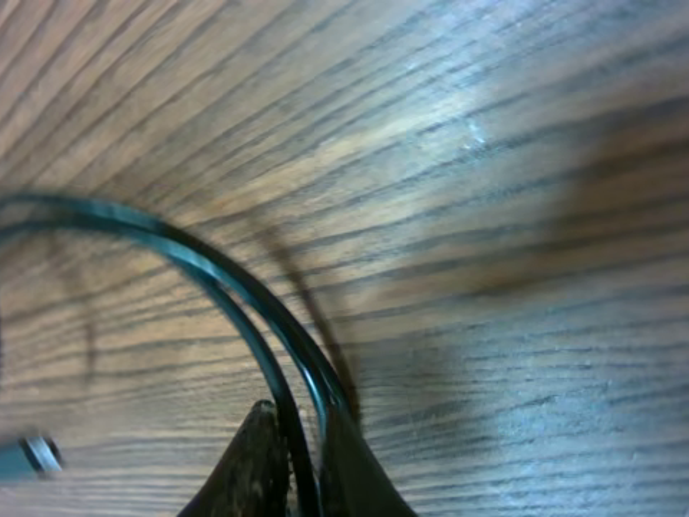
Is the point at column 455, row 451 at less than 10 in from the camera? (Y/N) Y
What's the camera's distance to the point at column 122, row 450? about 7.2 in
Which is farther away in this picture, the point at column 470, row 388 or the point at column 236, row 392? the point at column 236, row 392
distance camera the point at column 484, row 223 about 4.1 in
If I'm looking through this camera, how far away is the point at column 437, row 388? about 4.7 in
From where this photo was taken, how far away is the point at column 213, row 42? about 4.5 in
